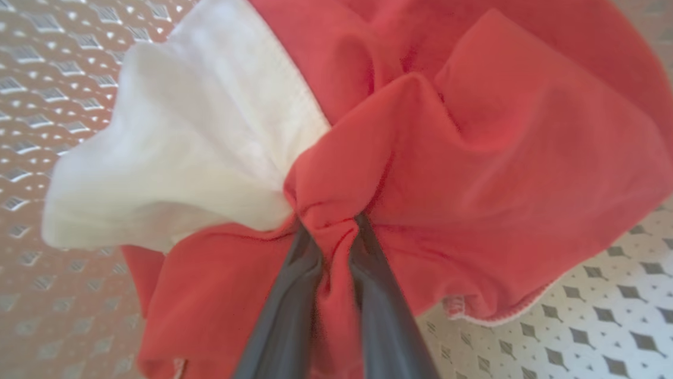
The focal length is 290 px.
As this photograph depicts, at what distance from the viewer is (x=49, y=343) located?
0.121 meters

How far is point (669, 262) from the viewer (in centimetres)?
10.4

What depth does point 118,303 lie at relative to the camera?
14.7cm

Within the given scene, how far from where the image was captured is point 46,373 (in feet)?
0.379

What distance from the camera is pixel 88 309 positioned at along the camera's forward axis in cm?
13.7

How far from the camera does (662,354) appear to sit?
0.093 meters

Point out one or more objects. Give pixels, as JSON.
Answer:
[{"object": "white panel", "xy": [204, 145]}, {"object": "clothing", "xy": [489, 156]}, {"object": "basket", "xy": [650, 312]}]

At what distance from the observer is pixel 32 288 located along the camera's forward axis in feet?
0.400
